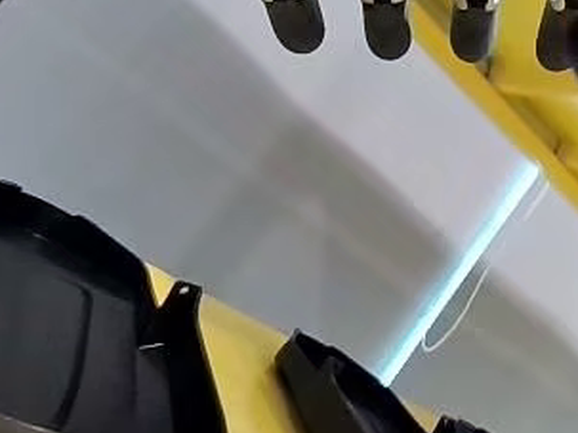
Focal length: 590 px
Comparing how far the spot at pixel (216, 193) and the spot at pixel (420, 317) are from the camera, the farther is the spot at pixel (420, 317).
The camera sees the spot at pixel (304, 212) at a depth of 1064 mm.
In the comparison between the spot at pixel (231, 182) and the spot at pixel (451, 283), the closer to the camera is the spot at pixel (231, 182).
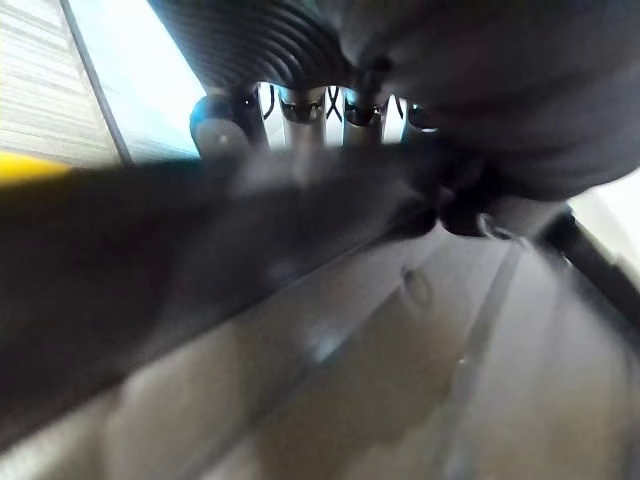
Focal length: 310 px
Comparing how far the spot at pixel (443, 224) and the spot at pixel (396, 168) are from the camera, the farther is the spot at pixel (443, 224).
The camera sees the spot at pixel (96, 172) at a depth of 83 mm.
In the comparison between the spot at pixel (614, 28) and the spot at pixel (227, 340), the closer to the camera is the spot at pixel (614, 28).
